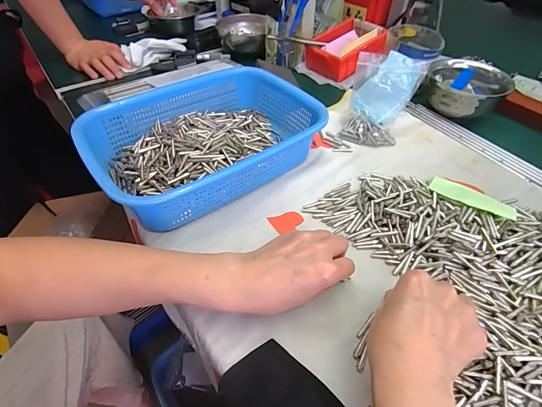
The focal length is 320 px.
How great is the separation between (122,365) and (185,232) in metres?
0.536

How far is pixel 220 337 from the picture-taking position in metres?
0.284

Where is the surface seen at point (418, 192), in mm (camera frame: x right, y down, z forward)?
(181, -13, 390)

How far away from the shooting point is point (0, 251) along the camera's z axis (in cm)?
25.3

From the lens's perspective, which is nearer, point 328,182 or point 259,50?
point 328,182

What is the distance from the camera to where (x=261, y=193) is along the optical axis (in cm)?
40.8

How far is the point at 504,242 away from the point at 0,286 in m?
0.465

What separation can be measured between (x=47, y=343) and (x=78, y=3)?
41.47 inches

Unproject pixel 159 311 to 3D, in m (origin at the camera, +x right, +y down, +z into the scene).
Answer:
(-0.335, 0.323, 0.956)

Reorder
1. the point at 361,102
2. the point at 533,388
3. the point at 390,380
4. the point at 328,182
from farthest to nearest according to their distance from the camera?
the point at 361,102
the point at 328,182
the point at 533,388
the point at 390,380

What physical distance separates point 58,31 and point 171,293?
621 millimetres

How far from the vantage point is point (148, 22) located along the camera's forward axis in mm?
821

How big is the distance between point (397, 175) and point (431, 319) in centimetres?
25.5

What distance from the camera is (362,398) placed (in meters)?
0.253

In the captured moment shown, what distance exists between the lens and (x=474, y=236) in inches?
13.58

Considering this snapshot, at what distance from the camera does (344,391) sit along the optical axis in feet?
0.839

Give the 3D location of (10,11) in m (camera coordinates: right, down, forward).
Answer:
(-0.523, -0.386, 0.640)

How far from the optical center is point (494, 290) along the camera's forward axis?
310 millimetres

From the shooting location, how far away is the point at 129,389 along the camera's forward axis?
28.51 inches

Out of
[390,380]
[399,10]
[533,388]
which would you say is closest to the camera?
[390,380]

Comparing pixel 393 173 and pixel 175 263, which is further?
pixel 393 173

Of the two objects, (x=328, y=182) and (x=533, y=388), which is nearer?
(x=533, y=388)

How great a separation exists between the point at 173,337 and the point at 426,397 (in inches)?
36.82
